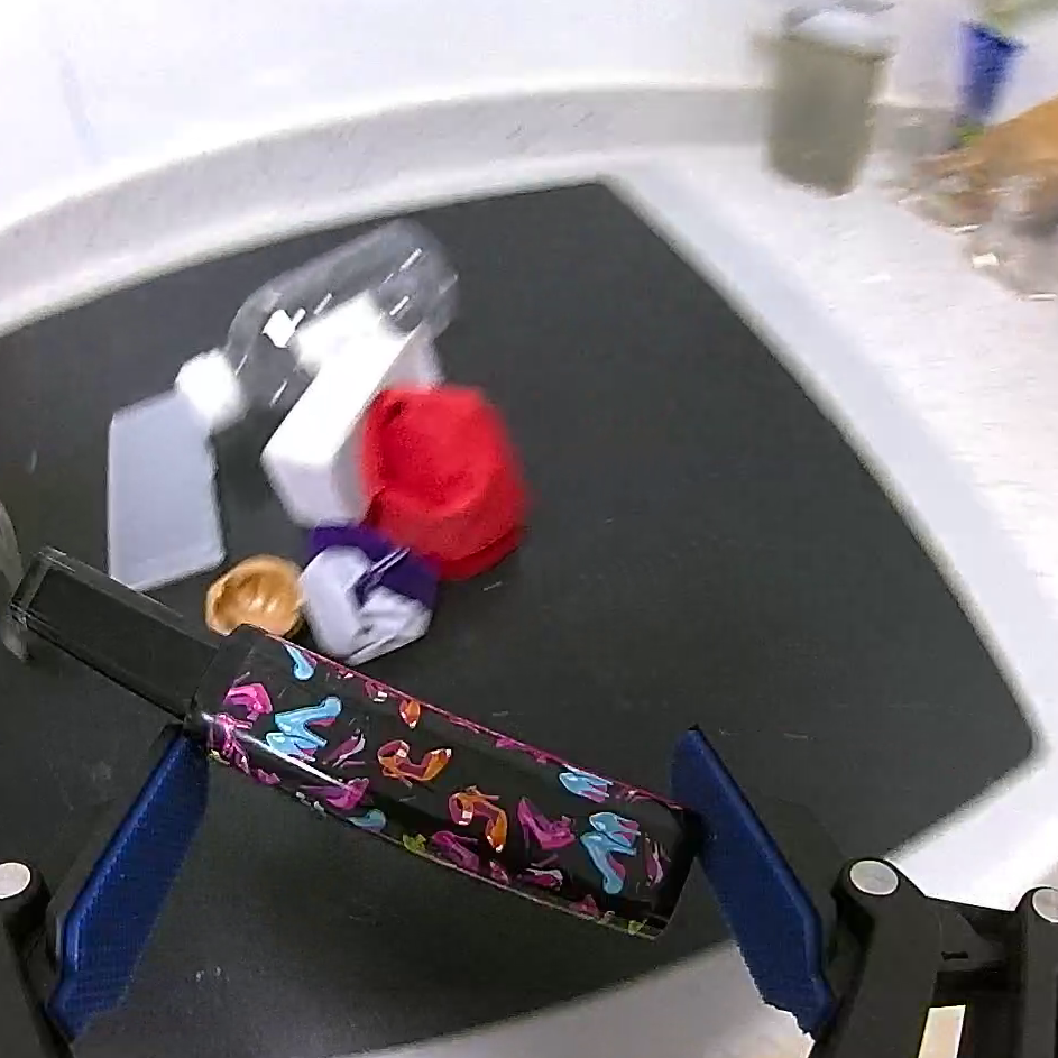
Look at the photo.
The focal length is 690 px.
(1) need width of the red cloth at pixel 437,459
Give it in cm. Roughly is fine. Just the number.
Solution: 5
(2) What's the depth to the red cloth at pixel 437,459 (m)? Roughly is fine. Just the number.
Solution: 0.22
